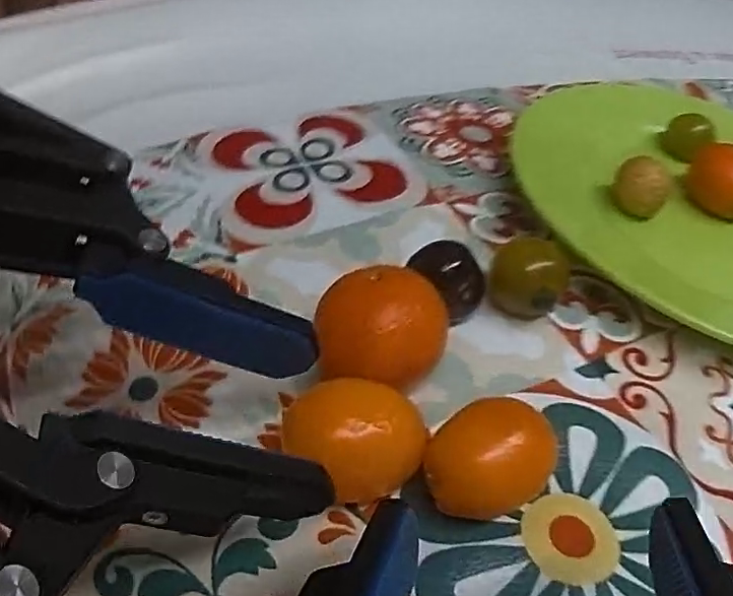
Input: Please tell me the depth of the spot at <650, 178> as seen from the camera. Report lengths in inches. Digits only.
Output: 9.5
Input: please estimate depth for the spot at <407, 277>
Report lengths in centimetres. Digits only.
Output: 17.7
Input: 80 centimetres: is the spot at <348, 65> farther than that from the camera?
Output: No
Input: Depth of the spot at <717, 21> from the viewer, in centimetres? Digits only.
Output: 57.5
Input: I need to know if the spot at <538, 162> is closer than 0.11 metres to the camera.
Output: No
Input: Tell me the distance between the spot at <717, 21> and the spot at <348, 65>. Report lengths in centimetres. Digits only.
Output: 47.4
